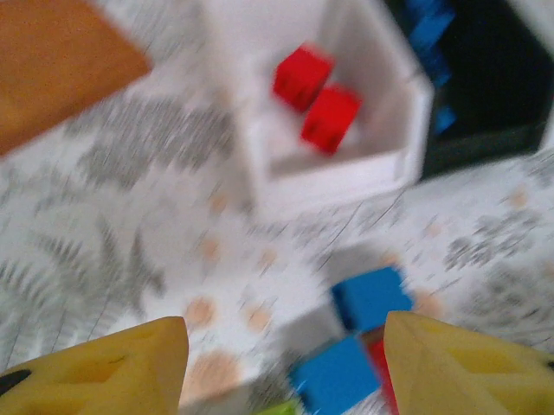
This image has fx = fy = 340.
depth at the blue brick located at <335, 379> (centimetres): 18.6
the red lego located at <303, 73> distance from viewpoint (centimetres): 26.1
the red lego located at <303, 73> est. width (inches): 1.4
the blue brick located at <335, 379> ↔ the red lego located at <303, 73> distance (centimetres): 21.4
